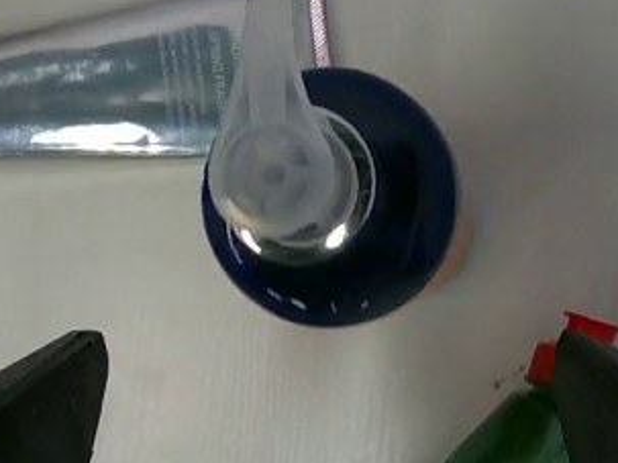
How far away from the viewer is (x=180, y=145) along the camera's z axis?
0.30m

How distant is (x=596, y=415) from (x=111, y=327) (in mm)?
232

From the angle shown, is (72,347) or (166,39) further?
(166,39)

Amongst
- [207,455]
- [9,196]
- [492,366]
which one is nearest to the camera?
[492,366]

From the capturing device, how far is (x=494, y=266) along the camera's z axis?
0.29 metres

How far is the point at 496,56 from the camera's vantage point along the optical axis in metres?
0.29

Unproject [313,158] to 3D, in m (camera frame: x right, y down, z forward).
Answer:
(0.001, -0.011, 0.123)

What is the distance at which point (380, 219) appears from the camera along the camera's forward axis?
153 millimetres

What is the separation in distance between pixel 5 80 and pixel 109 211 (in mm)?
62

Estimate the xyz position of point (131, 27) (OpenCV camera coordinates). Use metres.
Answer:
(-0.065, -0.075, 0.299)

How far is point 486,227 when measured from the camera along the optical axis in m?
0.29

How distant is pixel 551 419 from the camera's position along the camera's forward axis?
0.24m

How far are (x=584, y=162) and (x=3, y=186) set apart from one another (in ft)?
0.75

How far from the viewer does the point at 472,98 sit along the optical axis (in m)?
0.29

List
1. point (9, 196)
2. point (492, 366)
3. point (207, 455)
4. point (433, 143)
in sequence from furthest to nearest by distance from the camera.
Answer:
point (9, 196), point (207, 455), point (492, 366), point (433, 143)

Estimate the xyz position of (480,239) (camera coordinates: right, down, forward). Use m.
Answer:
(0.063, 0.003, 0.291)

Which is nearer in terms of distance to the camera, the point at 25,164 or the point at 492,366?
the point at 492,366

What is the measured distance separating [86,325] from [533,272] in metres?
0.17

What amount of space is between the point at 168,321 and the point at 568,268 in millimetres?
153

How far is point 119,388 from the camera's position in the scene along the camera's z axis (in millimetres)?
318

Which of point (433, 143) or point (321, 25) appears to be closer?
point (433, 143)

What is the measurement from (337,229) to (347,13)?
0.616ft

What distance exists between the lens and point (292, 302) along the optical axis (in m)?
0.16
